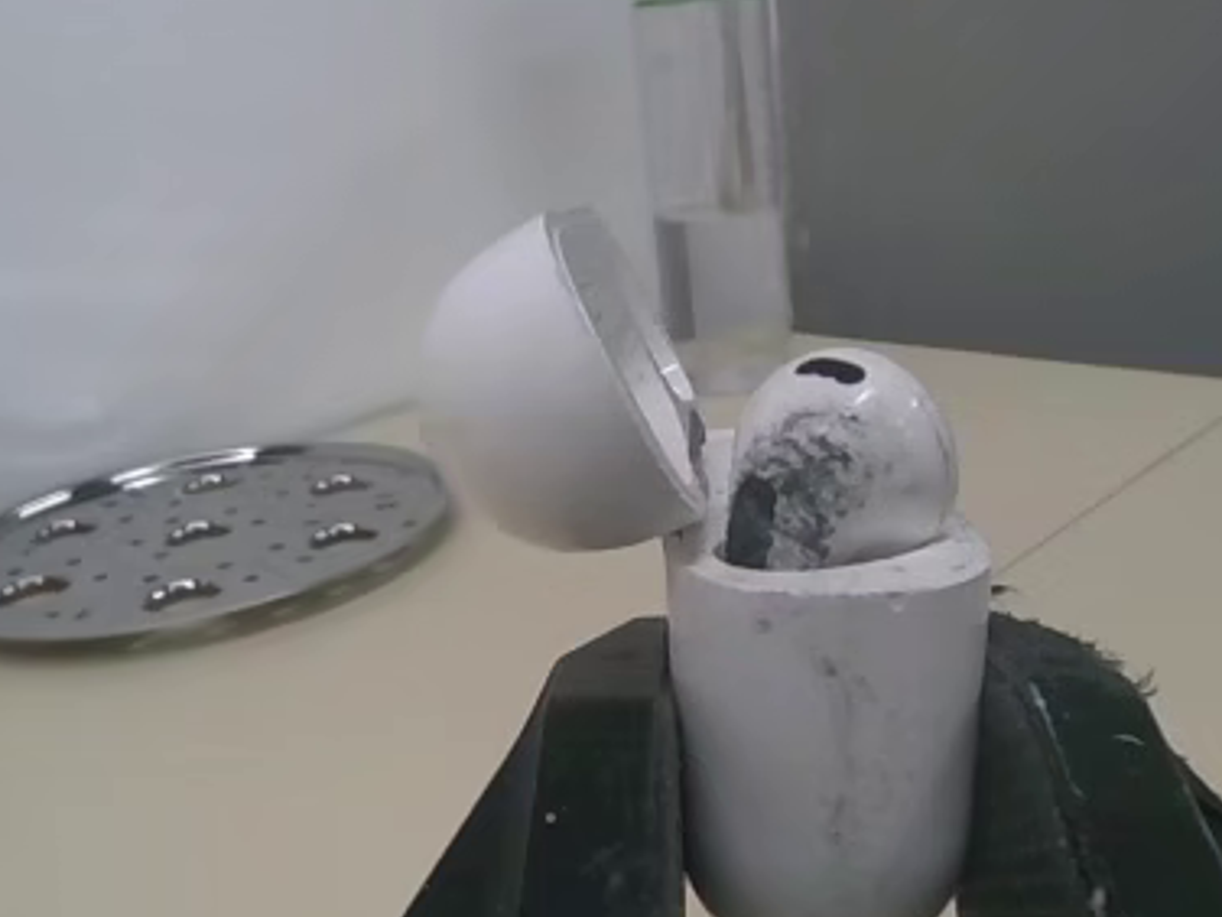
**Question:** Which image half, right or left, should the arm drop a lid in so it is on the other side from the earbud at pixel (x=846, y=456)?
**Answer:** left

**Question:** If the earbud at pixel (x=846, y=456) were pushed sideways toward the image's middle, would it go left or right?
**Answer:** left

